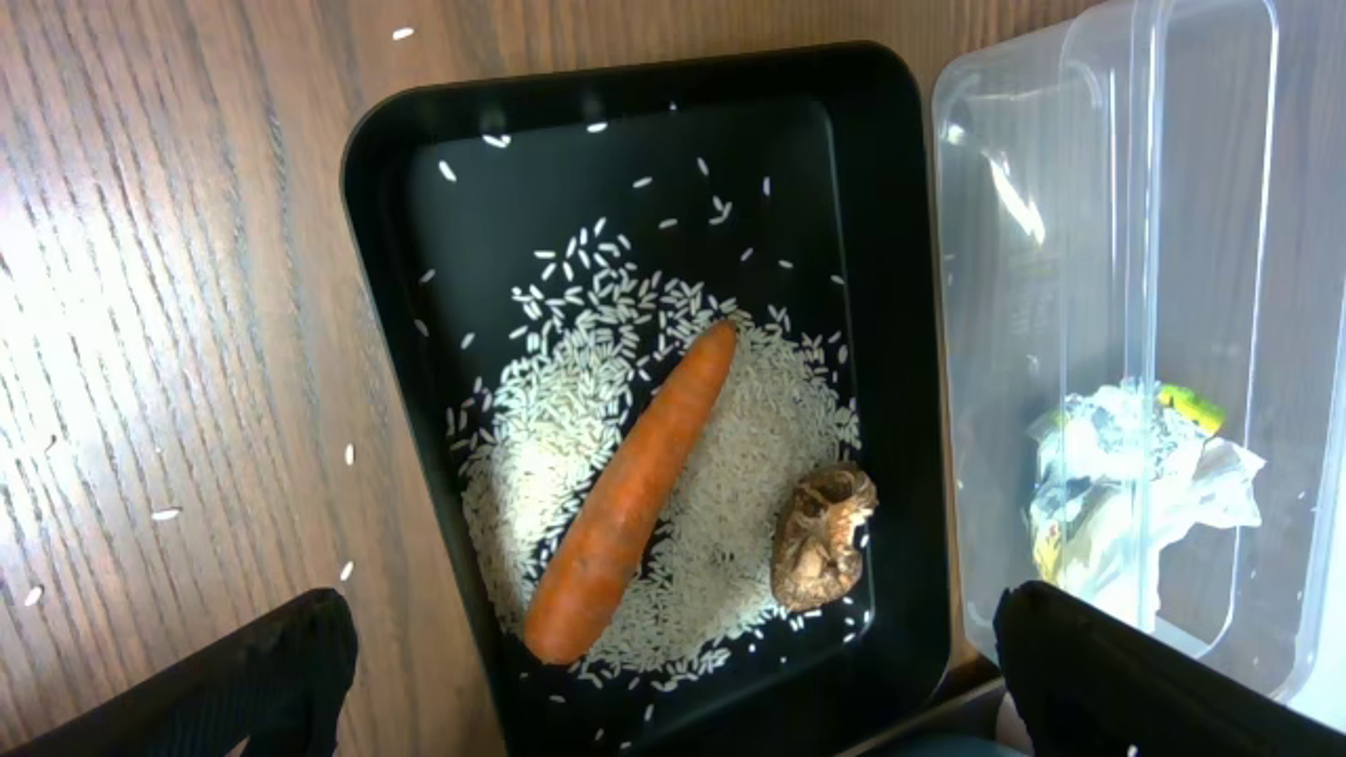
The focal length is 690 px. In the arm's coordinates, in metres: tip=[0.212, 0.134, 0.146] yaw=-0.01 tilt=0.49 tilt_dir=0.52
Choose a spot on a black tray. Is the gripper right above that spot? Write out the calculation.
Black tray: pixel (802, 116)
Going straight down, the gripper lands at: (483, 389)
Gap right in the picture: about 0.122 m
Gap up in the picture: about 0.096 m
Picture right, in the arm's axes = (cos(yaw), sin(yaw)) = (cos(-0.01), sin(-0.01)) = (1.000, -0.010)
Picture up, in the arm's axes = (-sin(yaw), cos(yaw)) = (0.010, 1.000)
Move = gap right * picture right + gap up * picture up = 0.122 * (1.000, -0.010) + 0.096 * (0.010, 1.000) = (0.123, 0.095) m
Target = tip + move = (0.212, 0.134) + (0.123, 0.095) = (0.335, 0.229) m
Distance to move = sqrt(0.123^2 + 0.095^2) = 0.155 m
Lined up (within 0.02 m)? 0.155 >= 0.02, so no
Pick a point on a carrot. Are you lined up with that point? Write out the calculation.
Carrot: pixel (581, 587)
Going straight down, the gripper lands at: (483, 389)
Gap right in the picture: about 0.026 m
Gap up in the picture: about -0.067 m
Picture right, in the arm's axes = (cos(yaw), sin(yaw)) = (cos(-0.01), sin(-0.01)) = (1.000, -0.010)
Picture up, in the arm's axes = (-sin(yaw), cos(yaw)) = (0.010, 1.000)
Move = gap right * picture right + gap up * picture up = 0.026 * (1.000, -0.010) + (-0.067) * (0.010, 1.000) = (0.025, -0.067) m
Target = tip + move = (0.212, 0.134) + (0.025, -0.067) = (0.237, 0.067) m
Distance to move = sqrt(0.025^2 + (-0.067)^2) = 0.072 m
Lined up (within 0.02 m)? 0.072 >= 0.02, so no
